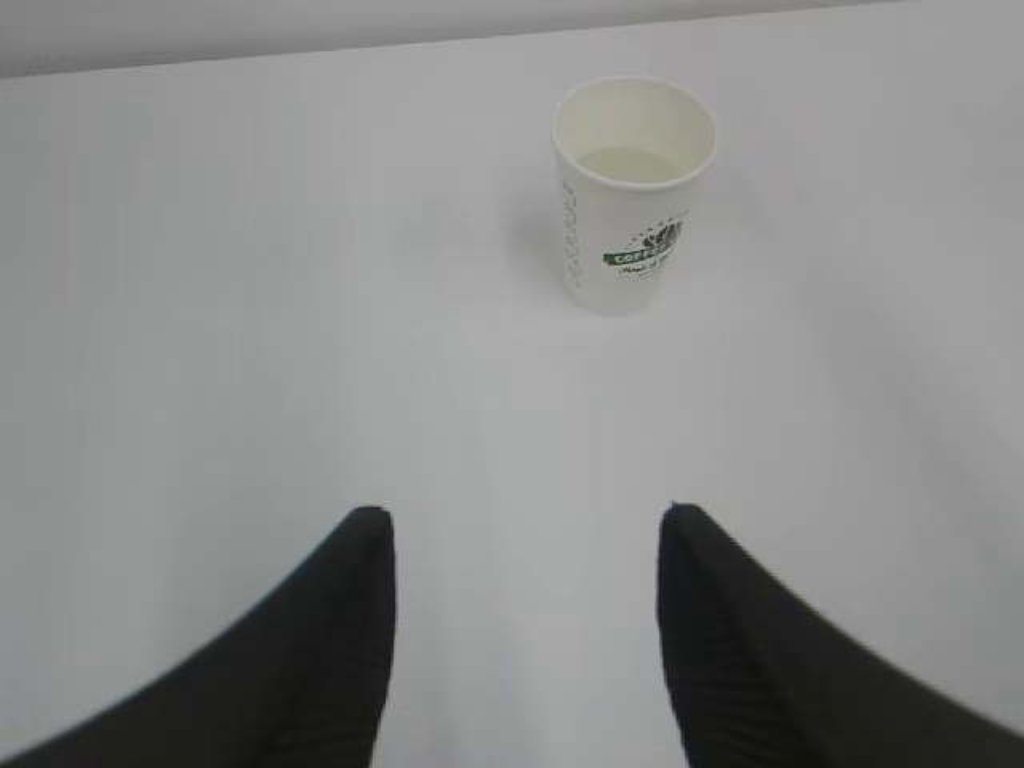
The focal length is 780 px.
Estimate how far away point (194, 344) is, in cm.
46.2
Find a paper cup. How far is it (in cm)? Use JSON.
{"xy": [631, 197], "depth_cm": 37.8}
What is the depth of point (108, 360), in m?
0.455
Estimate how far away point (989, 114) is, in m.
0.582
